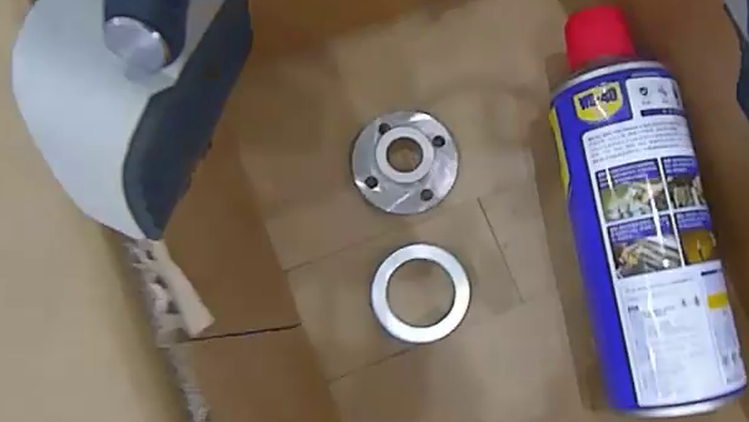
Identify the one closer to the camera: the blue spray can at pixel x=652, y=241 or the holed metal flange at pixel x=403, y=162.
blue spray can
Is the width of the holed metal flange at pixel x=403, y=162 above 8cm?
No
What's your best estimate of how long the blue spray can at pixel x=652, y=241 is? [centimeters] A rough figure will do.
19
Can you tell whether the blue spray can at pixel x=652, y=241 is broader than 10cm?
No
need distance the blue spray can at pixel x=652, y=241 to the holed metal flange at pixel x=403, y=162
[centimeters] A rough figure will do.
14
